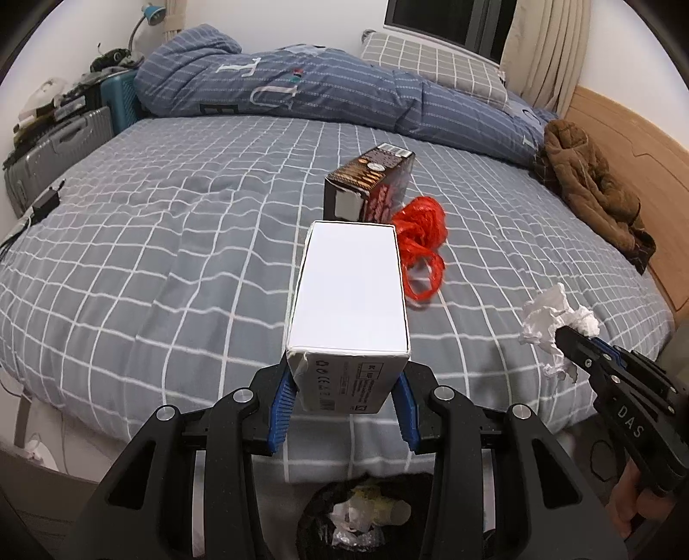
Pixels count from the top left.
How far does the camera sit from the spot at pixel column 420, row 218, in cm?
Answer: Approximately 27.7 centimetres.
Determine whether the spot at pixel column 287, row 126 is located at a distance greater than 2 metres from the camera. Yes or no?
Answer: No
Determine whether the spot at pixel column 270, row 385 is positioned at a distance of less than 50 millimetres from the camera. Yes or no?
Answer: No
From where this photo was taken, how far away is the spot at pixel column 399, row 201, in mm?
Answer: The spot at pixel column 399, row 201 sits about 315 millimetres away.
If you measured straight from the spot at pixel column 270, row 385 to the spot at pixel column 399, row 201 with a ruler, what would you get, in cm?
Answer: 28.7 centimetres or so.
